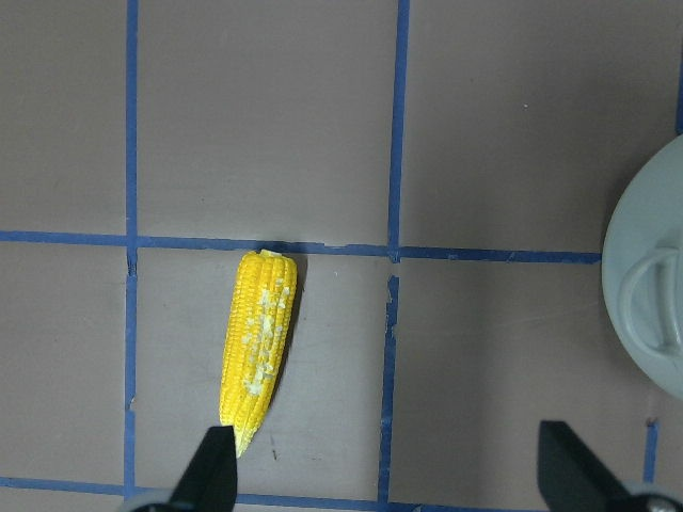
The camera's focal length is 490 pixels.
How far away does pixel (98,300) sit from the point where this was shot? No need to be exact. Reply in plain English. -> Approximately 46 centimeters.
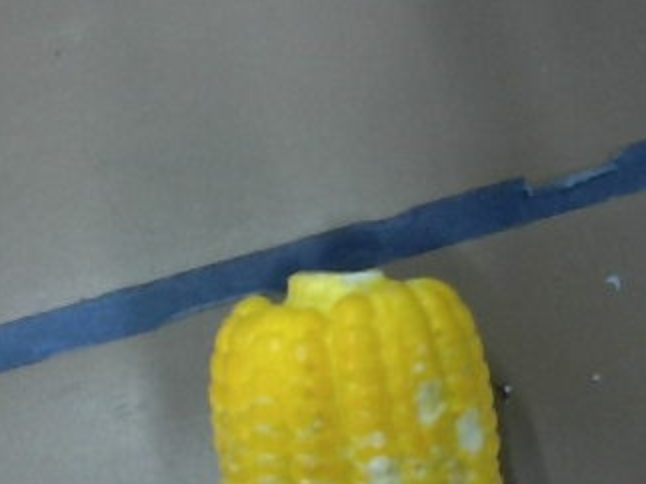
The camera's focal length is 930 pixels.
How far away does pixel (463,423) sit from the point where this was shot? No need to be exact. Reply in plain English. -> Approximately 16 centimeters.
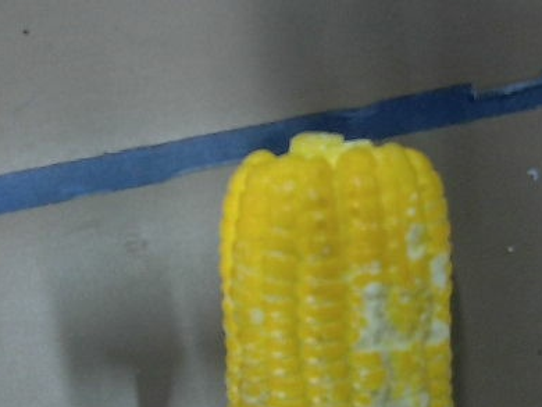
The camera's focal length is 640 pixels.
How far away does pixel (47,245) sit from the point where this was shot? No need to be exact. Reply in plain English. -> Approximately 17 centimeters.
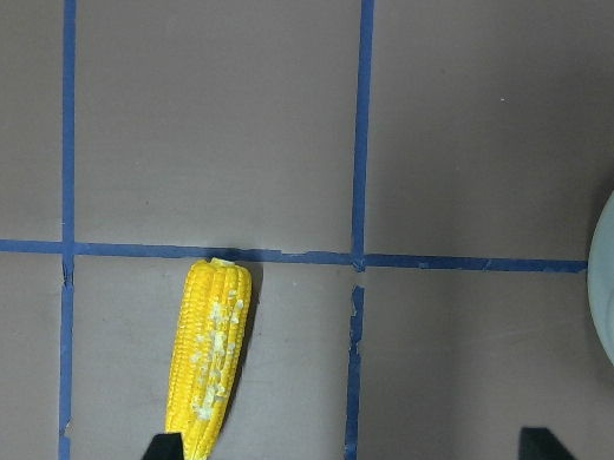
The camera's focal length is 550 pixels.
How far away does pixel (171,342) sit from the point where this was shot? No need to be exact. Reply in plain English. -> Approximately 45 centimeters.
